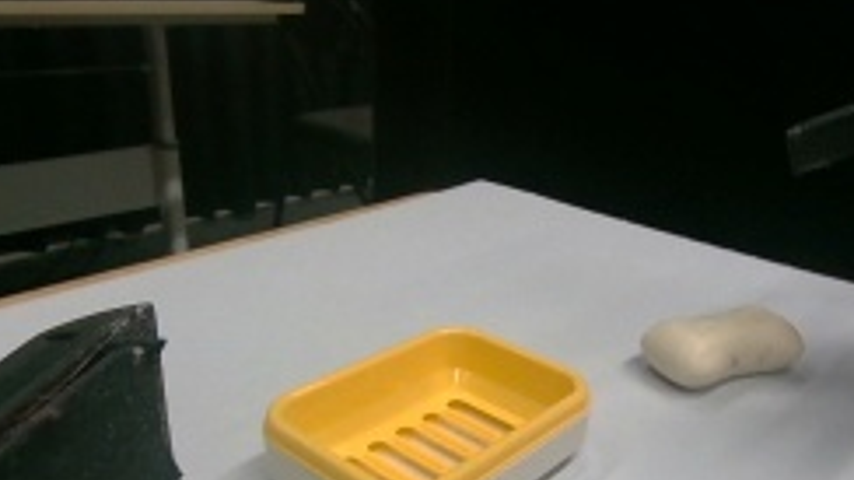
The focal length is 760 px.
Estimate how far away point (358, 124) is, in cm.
192.4
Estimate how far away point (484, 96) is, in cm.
108.5
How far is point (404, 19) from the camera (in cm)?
121.4
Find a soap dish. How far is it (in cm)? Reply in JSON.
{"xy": [432, 432], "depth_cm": 34.5}
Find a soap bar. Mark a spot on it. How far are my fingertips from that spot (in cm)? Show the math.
Where the fingertips would meet: at (531, 355), depth ≈ 11.2 cm
Soap bar: at (726, 345), depth ≈ 40.8 cm
Ahead = object depth - fingertip depth = 40.8 - 11.2 = 29.6 cm
Right of the fingertips ≈ 13.4 cm
Down from the fingertips ≈ 1.2 cm
Distance = √(ahead² + right² + down²) = √(29.6² + 13.4² + 1.2²) = 32.5 cm
